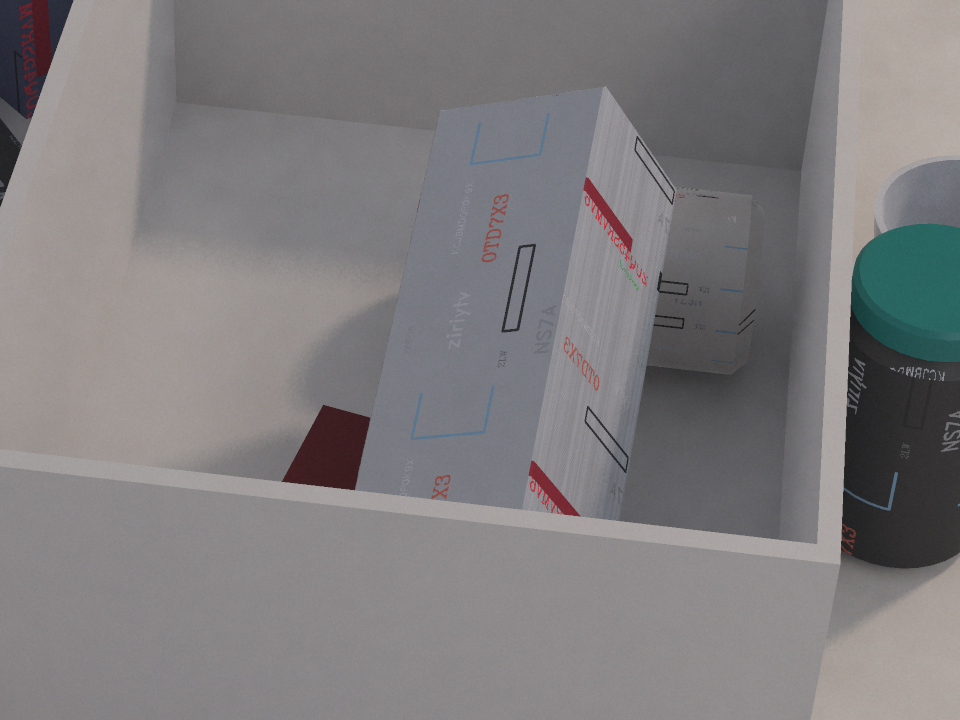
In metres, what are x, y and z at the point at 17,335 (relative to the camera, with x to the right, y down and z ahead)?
(-0.166, -0.009, 1.078)

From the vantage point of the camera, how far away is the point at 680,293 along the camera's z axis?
3.960 feet

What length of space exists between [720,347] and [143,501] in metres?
0.322

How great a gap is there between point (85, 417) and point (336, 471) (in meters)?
0.139

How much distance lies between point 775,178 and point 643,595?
0.413 meters

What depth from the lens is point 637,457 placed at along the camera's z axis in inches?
48.03

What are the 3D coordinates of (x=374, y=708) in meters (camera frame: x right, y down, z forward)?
(-0.036, 0.120, 1.033)

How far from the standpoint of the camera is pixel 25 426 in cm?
111.0

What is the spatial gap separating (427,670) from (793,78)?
0.410m

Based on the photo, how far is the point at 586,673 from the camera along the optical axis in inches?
39.65

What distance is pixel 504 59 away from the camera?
133.0 cm

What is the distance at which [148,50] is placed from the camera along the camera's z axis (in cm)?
128.0

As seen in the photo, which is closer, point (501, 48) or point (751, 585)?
point (751, 585)

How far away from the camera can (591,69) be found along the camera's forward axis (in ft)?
4.359

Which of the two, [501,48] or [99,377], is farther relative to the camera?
[501,48]

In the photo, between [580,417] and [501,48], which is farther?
[501,48]

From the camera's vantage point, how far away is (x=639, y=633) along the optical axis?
990 mm

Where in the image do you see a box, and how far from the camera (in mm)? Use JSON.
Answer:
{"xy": [524, 310], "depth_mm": 1079}
